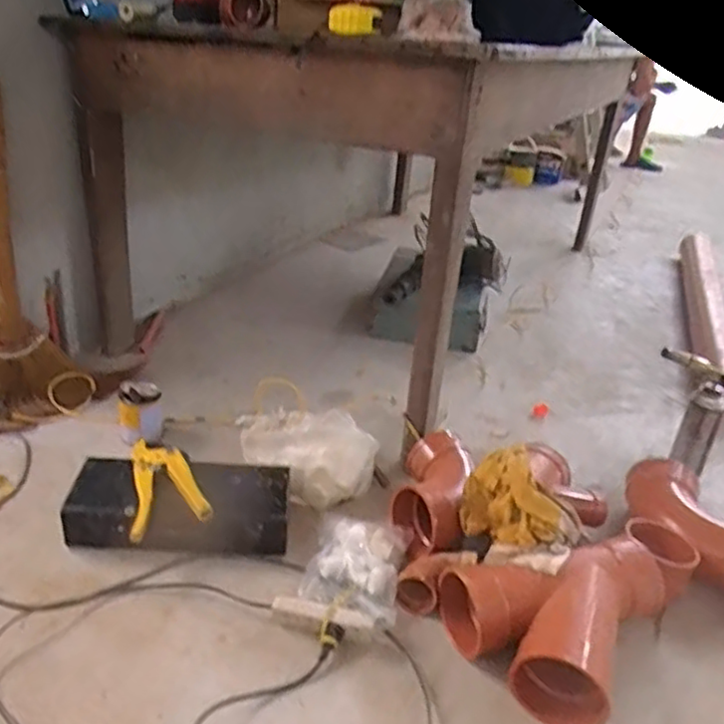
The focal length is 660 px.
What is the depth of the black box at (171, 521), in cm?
110.8
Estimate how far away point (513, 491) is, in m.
0.974
